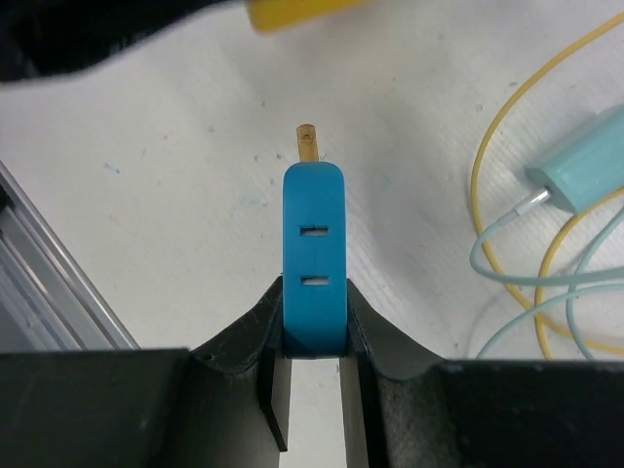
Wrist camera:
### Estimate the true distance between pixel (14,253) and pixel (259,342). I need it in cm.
Approximately 34.0 cm.

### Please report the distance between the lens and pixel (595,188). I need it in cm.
15.6 cm or so.

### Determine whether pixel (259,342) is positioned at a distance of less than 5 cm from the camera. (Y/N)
N.

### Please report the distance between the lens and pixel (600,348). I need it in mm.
Roughly 202 mm.

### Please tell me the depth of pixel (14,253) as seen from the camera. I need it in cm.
Roughly 32.0 cm.

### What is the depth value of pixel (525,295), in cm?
The camera is 20.9 cm from pixel (525,295).

